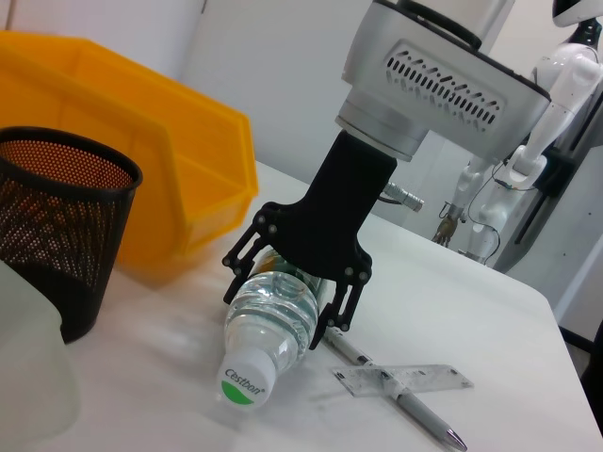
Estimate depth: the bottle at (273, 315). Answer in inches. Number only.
14.2
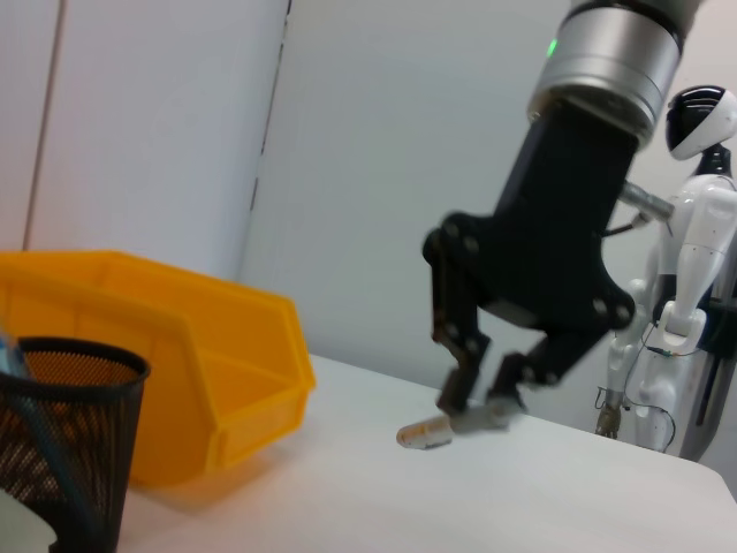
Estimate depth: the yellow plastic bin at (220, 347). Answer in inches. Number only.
22.5
